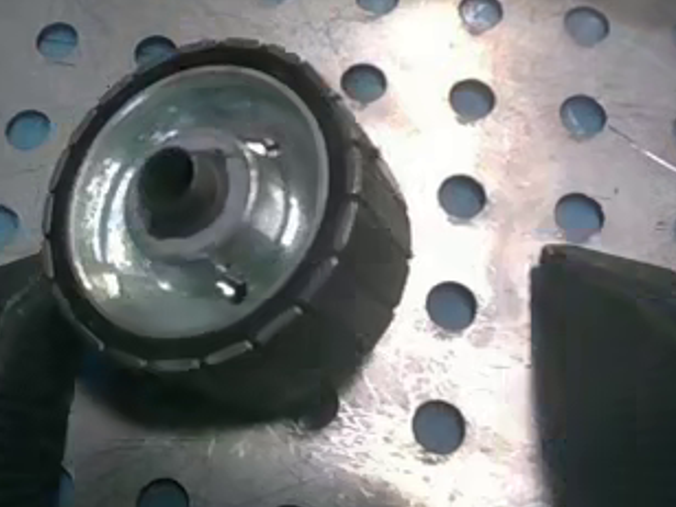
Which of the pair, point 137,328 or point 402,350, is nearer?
point 137,328

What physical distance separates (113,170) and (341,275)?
0.091 ft

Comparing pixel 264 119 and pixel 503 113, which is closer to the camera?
pixel 264 119

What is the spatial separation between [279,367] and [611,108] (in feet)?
0.206

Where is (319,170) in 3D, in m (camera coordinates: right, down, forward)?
(-0.002, -0.008, 0.087)

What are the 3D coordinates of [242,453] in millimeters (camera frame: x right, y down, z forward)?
(-11, 23, 101)

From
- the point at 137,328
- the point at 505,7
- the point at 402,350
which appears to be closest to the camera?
the point at 137,328

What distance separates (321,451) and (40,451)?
0.105ft

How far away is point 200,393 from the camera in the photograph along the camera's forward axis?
0.337 ft

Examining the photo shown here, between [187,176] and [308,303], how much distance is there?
0.057 ft

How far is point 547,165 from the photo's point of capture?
0.117m

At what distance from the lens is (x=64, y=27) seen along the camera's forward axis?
0.397ft

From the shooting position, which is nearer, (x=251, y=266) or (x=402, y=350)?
(x=251, y=266)

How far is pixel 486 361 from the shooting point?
107mm

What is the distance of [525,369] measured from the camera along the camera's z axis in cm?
10.7

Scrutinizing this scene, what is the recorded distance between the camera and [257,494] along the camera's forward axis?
99 mm

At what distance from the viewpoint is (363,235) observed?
0.284 feet

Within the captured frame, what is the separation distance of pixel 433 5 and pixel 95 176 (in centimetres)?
6.0

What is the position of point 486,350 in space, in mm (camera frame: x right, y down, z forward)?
(17, 12, 107)

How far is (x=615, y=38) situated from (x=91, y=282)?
0.082 metres

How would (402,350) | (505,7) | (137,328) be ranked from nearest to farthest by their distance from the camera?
(137,328)
(402,350)
(505,7)

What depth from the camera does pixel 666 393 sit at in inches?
3.27

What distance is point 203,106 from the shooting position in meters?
0.093
